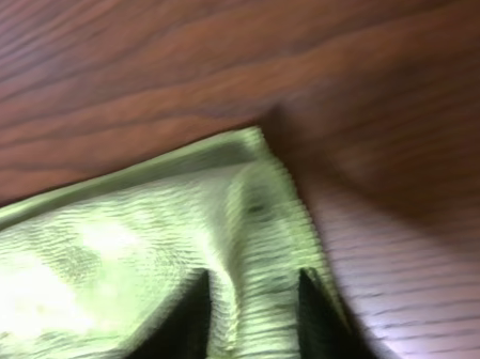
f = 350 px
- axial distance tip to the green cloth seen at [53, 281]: 5.5 cm
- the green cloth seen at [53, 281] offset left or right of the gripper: Left 9.5 cm
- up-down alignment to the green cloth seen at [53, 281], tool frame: Down 4.8 cm
